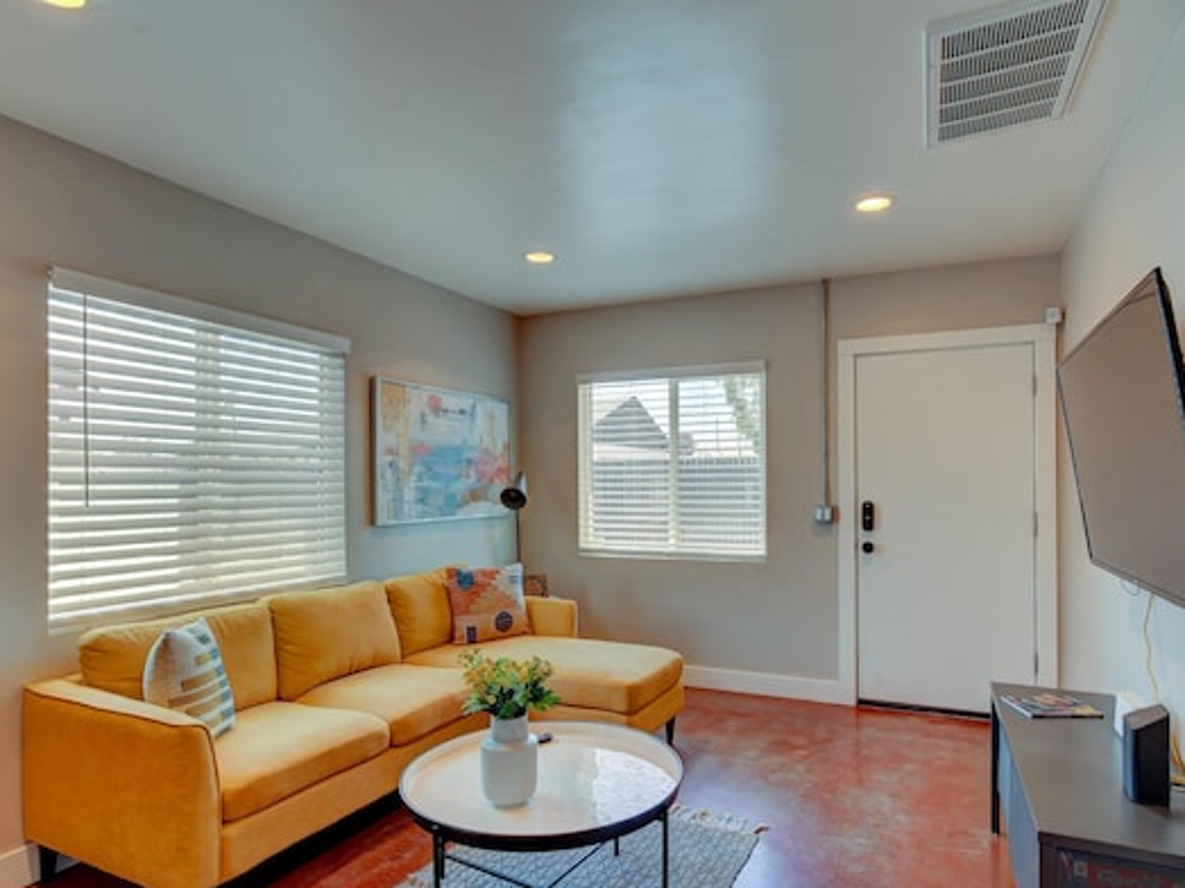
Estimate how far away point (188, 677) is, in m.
2.301
